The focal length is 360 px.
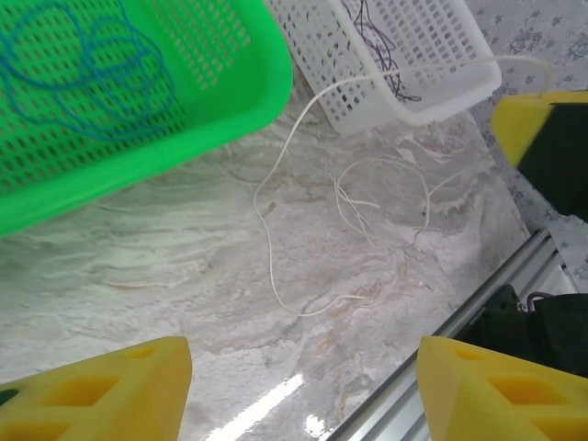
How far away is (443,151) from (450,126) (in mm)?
62

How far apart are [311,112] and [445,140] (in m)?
0.249

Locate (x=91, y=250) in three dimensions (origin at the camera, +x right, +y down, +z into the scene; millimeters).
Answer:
(-141, 20, 243)

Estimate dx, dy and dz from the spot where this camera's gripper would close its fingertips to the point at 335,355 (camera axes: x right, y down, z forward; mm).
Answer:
(32, 86, 232)

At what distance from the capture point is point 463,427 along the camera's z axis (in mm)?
69

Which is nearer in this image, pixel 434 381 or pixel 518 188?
pixel 434 381

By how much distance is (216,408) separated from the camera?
0.257 metres

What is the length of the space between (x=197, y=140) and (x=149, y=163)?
3.1 cm

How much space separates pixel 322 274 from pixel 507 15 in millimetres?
567

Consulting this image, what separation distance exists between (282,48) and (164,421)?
249mm

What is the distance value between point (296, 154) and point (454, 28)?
293 mm

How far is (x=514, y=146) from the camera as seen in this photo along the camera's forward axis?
0.620 feet

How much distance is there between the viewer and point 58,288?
0.227m

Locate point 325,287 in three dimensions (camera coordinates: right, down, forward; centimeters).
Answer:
(2.6, 6.2, 34.1)

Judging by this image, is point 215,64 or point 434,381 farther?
point 215,64

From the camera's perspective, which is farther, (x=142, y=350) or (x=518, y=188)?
(x=518, y=188)

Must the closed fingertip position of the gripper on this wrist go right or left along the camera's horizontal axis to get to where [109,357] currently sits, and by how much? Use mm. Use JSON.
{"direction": "left", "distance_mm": 42}

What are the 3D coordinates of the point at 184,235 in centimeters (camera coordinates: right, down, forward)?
(-8.9, 1.1, 28.1)

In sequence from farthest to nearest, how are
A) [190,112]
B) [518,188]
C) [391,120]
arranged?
[518,188] > [391,120] > [190,112]

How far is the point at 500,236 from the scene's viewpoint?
0.548m

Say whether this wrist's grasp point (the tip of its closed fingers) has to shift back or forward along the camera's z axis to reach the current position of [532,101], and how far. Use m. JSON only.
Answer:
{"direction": "forward", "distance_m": 0.092}

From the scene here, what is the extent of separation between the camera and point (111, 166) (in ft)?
0.570

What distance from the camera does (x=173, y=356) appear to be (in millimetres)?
83

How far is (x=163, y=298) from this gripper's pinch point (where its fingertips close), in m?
0.195

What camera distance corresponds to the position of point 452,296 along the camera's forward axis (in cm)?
44.2

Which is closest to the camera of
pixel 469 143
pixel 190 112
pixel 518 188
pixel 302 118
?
pixel 190 112

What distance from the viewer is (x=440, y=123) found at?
547 mm
